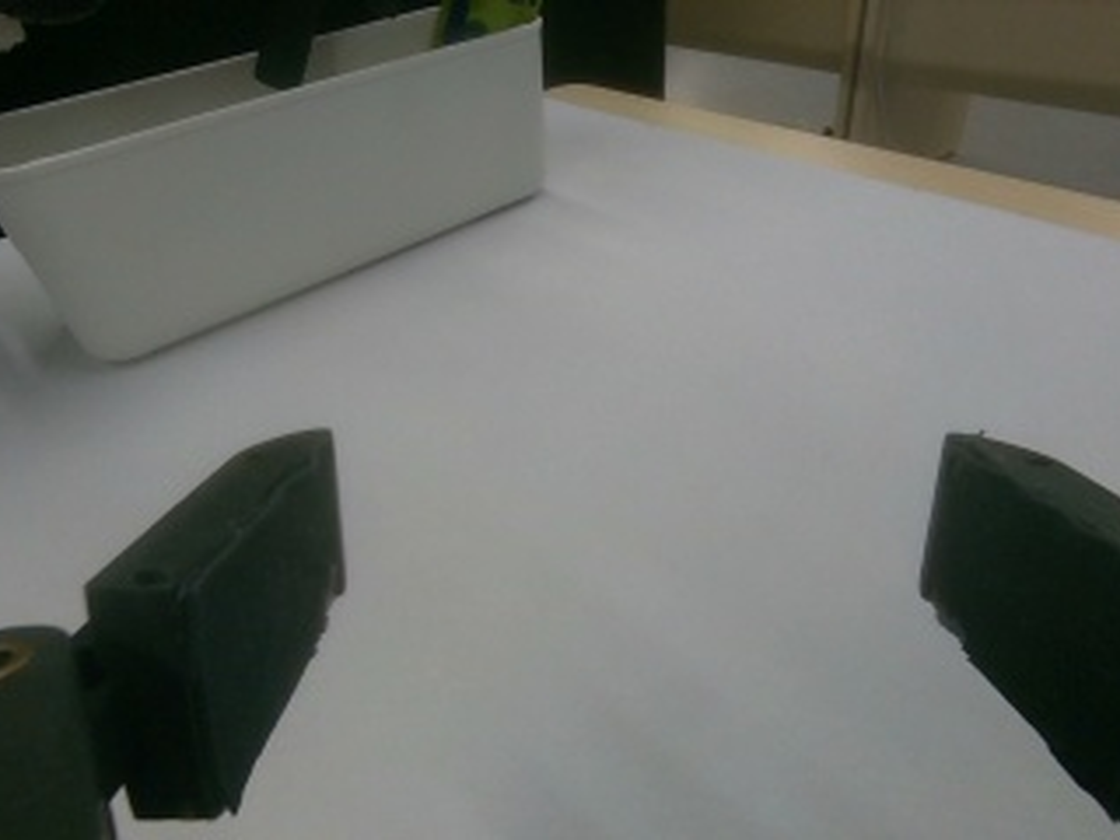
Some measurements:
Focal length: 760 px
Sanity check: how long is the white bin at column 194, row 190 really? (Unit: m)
about 0.255 metres
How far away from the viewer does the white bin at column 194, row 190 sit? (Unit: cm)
about 32.5 centimetres
